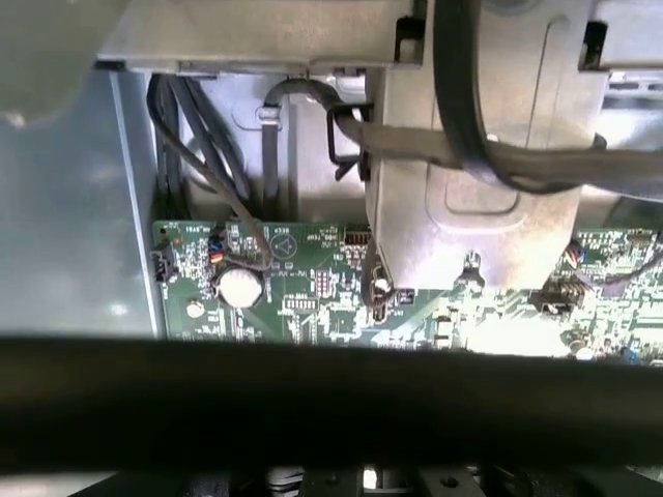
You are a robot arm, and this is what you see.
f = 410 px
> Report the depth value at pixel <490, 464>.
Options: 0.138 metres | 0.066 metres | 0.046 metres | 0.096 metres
0.096 metres
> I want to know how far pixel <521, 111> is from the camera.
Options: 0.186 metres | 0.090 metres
0.090 metres
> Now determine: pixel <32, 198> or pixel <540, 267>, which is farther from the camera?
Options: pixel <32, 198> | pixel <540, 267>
pixel <32, 198>
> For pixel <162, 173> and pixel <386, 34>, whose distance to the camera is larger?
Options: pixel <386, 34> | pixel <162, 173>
pixel <162, 173>
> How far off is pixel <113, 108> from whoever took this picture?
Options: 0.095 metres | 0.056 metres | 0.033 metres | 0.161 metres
0.161 metres
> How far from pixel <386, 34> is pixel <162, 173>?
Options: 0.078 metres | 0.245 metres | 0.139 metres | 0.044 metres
0.139 metres
